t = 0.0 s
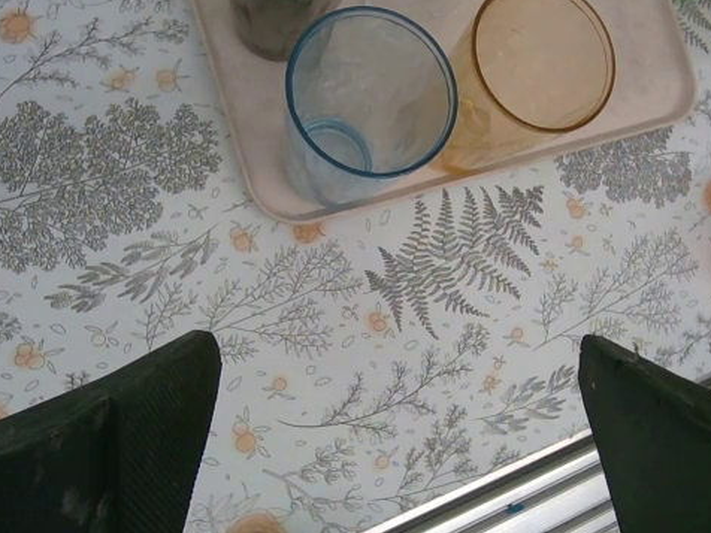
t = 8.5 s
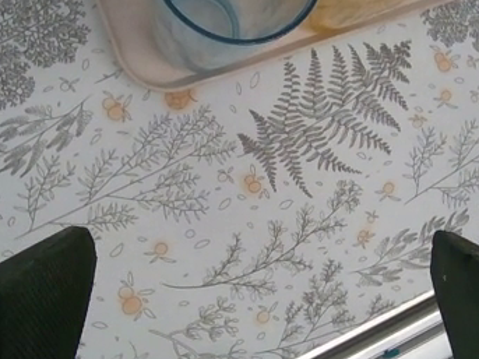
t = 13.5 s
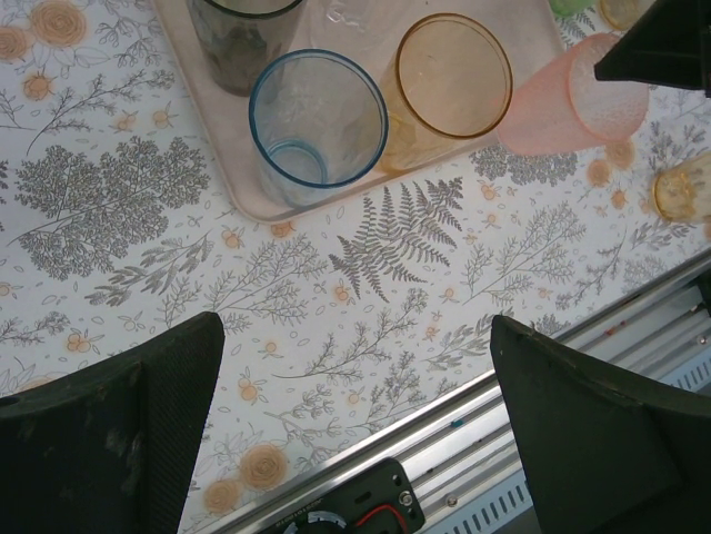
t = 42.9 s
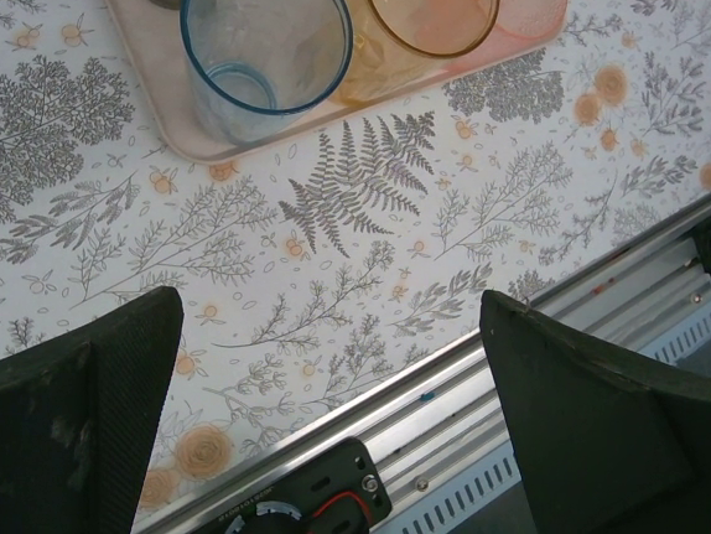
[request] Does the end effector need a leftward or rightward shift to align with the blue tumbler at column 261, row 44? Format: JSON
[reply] {"estimate": "left"}
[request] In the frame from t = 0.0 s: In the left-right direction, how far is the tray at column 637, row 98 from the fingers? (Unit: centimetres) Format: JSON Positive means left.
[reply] {"left_cm": -19.7}
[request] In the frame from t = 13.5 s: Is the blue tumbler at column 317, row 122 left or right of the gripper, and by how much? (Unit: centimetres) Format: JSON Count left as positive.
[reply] {"left_cm": 3.1}
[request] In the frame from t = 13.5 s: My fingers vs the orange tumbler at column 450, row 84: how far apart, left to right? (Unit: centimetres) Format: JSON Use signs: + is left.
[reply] {"left_cm": -6.5}
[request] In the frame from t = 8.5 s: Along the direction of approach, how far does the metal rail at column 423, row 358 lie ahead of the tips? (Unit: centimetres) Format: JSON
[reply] {"estimate_cm": 8.4}
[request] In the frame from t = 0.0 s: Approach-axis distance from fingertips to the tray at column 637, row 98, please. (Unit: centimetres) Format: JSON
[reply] {"estimate_cm": 34.0}
